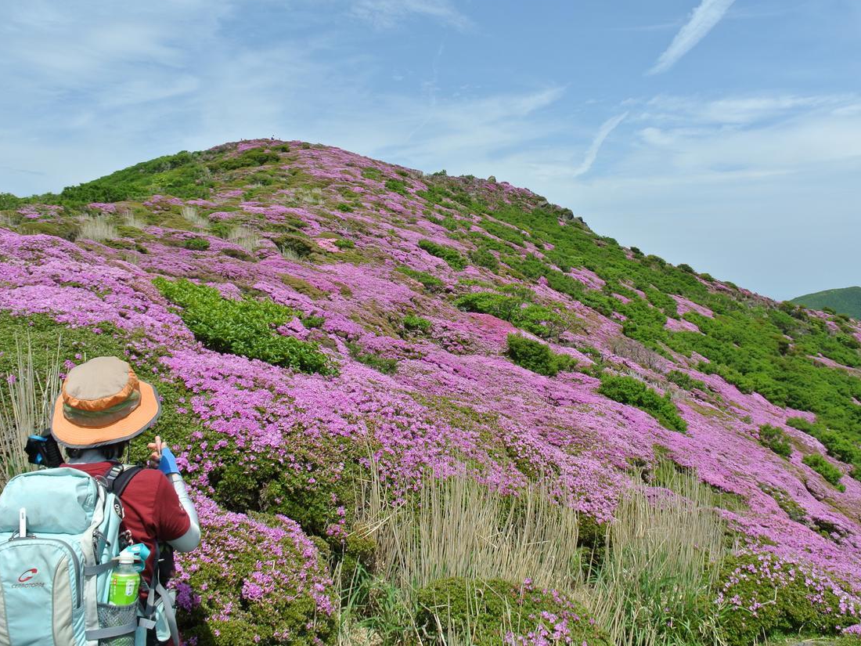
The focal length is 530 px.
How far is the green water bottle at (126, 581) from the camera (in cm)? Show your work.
Edges: (126, 548), (120, 606)
Physical size ~ 23.9 cm
Size in pixels = sqrt((126 - 120)**2 + (606 - 548)**2) = 58 px
Distance = focal length * physical size / size in pixels = 530 * 23.9 / 58 = 218.4 cm
